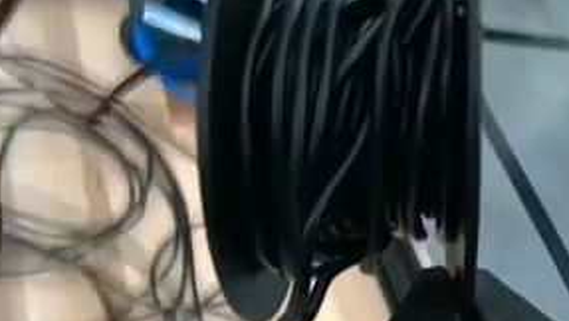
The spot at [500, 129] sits 183.7 cm from the camera.
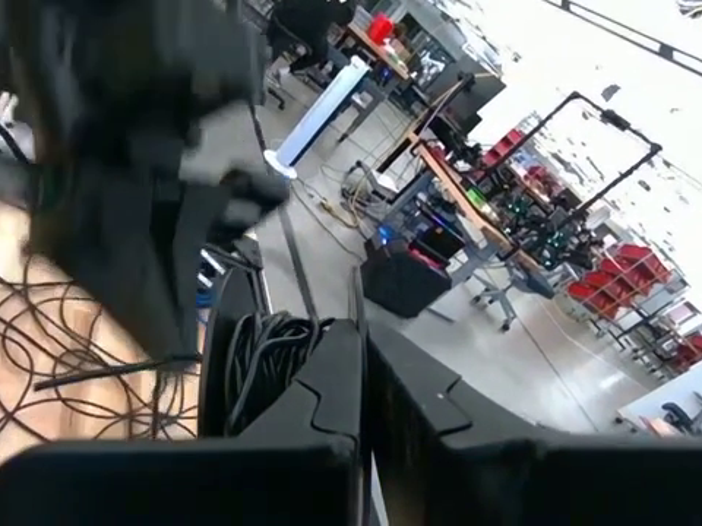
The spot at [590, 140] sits 358.6 cm from the camera.
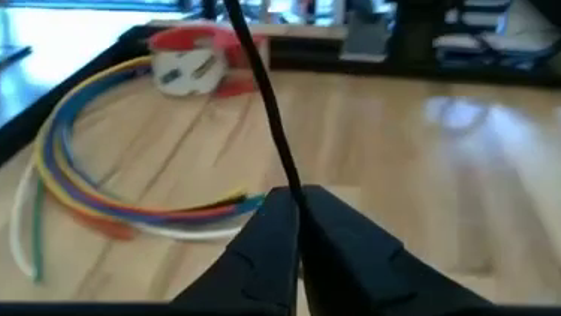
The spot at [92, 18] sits 340.1 cm from the camera.
